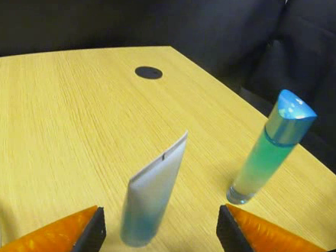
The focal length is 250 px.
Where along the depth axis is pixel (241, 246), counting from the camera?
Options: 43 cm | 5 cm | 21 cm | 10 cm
10 cm
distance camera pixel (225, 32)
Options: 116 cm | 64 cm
64 cm
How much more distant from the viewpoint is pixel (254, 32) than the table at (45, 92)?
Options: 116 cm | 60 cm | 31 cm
31 cm
